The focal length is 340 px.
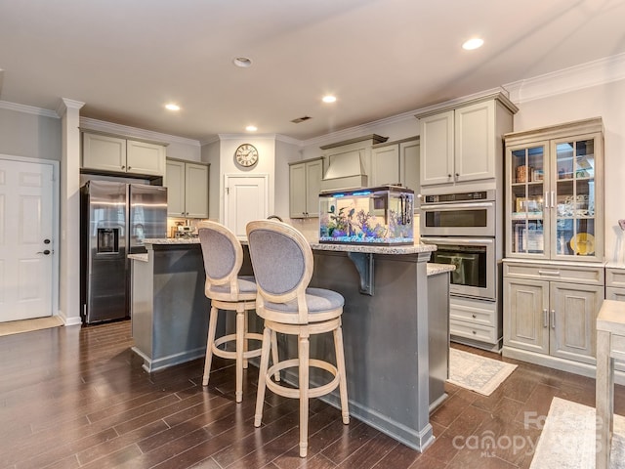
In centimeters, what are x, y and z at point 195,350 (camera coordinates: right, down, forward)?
(-105, 104, 304)

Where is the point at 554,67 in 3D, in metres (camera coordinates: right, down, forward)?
(2.23, -1.54, 3.13)

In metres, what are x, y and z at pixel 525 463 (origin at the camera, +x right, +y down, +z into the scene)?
(1.06, 1.14, 1.69)

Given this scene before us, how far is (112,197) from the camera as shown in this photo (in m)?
4.27

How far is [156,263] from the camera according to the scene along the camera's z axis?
2.80 m

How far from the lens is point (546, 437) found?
1895 mm

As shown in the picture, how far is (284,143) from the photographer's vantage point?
18.4 ft

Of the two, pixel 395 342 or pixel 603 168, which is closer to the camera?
pixel 395 342

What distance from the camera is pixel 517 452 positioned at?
1.77m

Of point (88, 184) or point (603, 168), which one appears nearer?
point (603, 168)

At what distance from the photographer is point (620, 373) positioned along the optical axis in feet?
8.48

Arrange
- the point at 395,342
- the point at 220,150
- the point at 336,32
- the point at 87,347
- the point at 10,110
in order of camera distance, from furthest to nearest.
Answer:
1. the point at 220,150
2. the point at 10,110
3. the point at 87,347
4. the point at 336,32
5. the point at 395,342

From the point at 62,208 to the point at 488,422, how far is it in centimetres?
505

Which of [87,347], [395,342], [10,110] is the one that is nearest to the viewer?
[395,342]

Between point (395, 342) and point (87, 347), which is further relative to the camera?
point (87, 347)

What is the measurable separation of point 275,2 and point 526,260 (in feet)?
9.62

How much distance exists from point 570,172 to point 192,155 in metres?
5.22

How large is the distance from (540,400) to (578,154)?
204 centimetres

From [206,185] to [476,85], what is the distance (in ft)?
13.5

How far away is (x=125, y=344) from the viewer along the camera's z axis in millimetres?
3430

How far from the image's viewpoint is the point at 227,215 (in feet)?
17.7

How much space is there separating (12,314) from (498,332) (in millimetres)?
5585

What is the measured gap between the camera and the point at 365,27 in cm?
251
